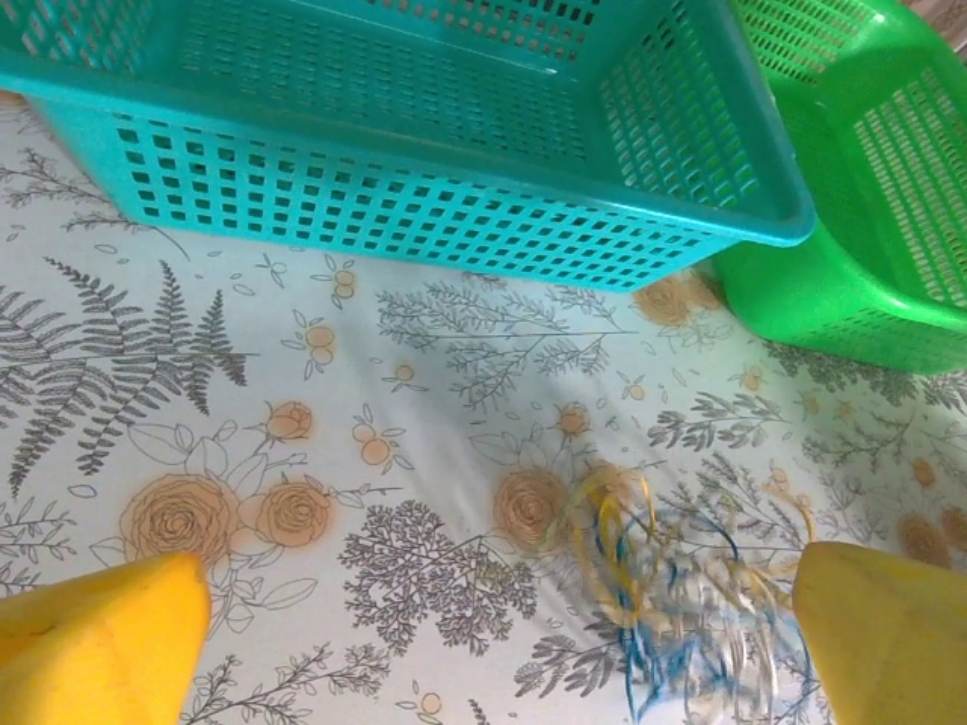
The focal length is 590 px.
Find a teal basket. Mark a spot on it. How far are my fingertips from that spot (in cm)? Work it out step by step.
Where the fingertips would meet: at (500, 578), depth: about 9.4 cm
Teal basket: at (455, 197), depth: about 24.4 cm
Ahead = object depth - fingertip depth = 24.4 - 9.4 = 15.0 cm
Right of the fingertips: about -1.6 cm
Down from the fingertips: about -10.3 cm
Total distance = sqrt(ahead^2 + right^2 + down^2) = sqrt(15.0^2 + (-1.6)^2 + (-10.3)^2) = 18.3 cm
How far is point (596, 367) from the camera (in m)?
0.33
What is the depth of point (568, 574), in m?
0.27
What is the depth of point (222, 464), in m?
0.23
